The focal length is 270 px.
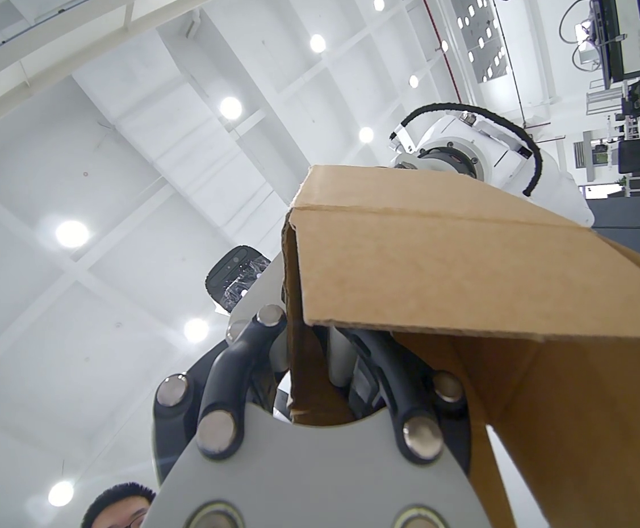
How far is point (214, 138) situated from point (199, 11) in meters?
1.690

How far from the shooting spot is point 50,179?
2.521 m

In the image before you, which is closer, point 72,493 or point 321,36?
point 72,493

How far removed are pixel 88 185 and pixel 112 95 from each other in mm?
930

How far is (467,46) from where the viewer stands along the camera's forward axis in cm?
468.8

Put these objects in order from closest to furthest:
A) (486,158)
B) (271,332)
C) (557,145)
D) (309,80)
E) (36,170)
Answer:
(271,332) → (486,158) → (36,170) → (309,80) → (557,145)

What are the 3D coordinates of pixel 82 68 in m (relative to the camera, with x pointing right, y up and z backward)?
(-2.286, 1.859, -2.396)

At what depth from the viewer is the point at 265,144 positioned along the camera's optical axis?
12.013 ft

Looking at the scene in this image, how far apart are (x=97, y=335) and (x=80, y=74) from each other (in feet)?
8.496

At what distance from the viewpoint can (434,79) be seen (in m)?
5.023

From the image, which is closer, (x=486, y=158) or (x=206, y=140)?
(x=486, y=158)

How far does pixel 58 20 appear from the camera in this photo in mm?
2079

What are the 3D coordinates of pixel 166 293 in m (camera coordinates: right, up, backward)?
(-1.711, -0.334, -3.072)

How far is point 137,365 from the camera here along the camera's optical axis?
3.065 metres

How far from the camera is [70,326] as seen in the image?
2.728m

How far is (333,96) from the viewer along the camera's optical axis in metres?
4.062

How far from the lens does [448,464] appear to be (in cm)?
5.7

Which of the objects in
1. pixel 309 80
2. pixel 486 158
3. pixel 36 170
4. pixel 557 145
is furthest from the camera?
pixel 557 145

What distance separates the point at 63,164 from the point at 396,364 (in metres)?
3.697

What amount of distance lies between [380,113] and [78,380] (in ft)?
18.074

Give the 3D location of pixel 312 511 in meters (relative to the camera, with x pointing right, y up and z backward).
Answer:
(-0.002, -0.047, -0.052)

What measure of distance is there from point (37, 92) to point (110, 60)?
2.367 feet

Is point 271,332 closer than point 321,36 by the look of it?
Yes
